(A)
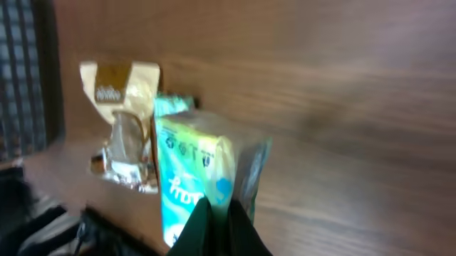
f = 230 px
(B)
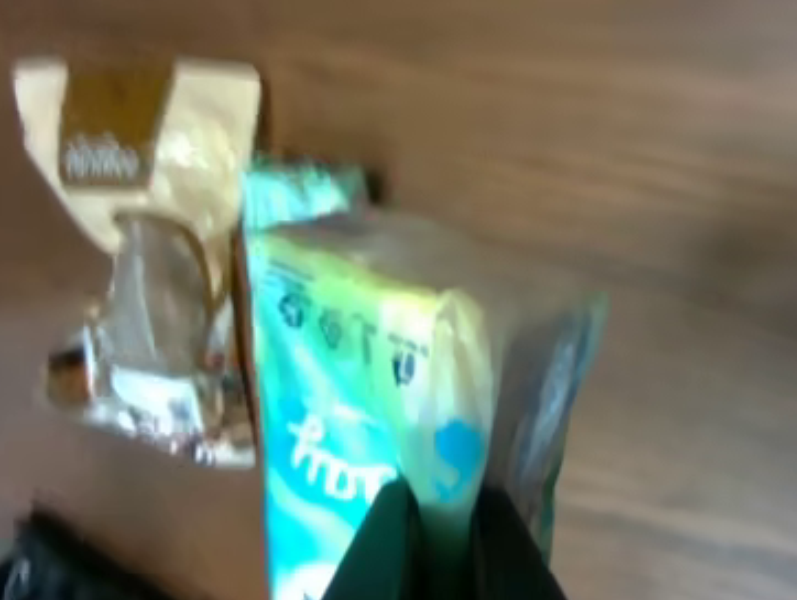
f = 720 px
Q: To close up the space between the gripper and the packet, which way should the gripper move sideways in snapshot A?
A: Left.
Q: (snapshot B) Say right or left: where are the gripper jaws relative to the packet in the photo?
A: Right.
